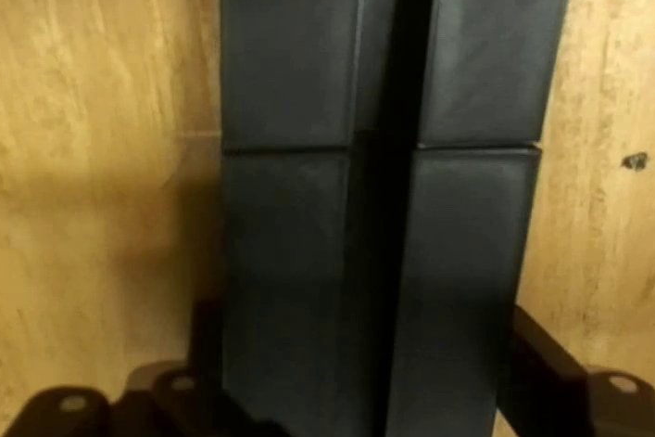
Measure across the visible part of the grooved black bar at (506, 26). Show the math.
Real size ~ 2.2 cm
Edges: (433, 18), (559, 32)
Apparent size = sqrt((559 - 433)**2 + (32 - 18)**2) = 127 px
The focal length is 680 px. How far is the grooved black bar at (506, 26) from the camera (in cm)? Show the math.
Distance from the camera = focal length * real size / apparent size = 680 * 2.2 / 127 = 11.8 cm
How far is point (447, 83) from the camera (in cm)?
12.1
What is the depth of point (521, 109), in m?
0.123
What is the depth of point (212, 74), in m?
0.140
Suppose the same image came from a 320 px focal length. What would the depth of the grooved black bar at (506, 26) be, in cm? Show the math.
Distance from the camera = focal length * real size / apparent size = 320 * 2.2 / 127 = 5.5 cm
